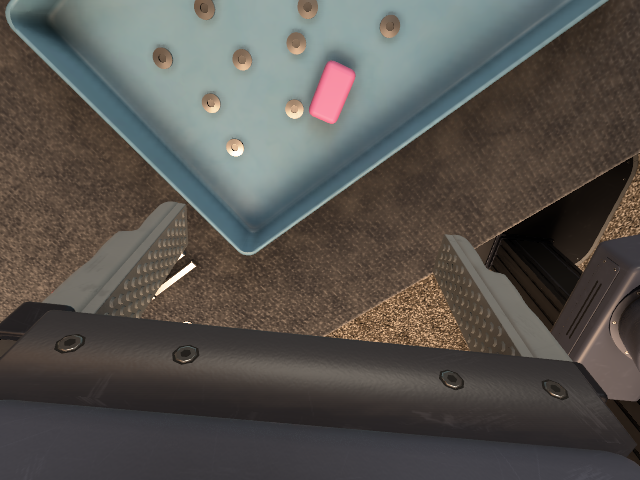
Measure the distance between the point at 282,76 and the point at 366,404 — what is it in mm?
476

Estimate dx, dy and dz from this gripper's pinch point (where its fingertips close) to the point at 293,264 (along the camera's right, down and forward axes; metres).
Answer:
(-0.042, 0.041, 0.453)

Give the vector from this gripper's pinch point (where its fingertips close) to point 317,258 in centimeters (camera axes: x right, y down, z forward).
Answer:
(-0.2, 3.1, 44.7)

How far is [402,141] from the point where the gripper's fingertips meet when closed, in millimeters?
331

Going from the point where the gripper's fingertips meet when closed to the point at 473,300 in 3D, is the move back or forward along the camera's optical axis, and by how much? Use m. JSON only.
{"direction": "back", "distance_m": 0.035}

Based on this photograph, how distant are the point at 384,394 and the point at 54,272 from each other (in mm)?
724

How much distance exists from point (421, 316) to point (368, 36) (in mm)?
1368

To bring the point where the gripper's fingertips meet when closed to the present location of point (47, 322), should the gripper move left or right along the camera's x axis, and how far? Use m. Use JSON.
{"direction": "left", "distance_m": 0.050}

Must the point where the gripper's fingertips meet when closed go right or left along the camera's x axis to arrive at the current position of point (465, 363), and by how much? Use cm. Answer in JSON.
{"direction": "right", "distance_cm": 3.2}

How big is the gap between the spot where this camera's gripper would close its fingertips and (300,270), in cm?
46.2

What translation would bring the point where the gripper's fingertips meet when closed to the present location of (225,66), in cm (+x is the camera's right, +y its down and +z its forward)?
(-11.7, -21.8, 30.4)

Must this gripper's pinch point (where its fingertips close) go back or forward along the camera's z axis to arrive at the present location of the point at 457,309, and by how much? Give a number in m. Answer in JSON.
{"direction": "back", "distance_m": 0.025}

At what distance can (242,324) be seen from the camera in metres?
0.68

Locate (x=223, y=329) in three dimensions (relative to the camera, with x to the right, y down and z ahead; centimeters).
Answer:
(-2.0, 1.8, 7.5)

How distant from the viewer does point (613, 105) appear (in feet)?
1.63

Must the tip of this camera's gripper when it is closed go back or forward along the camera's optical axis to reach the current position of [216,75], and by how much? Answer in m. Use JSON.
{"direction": "forward", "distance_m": 0.308}

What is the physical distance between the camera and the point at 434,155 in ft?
1.74

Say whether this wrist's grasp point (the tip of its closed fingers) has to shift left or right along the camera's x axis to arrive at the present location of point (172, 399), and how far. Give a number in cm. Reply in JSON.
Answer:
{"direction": "left", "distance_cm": 2.2}

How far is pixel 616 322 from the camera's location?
0.55m

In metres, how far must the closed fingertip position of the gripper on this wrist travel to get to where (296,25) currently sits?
0.38
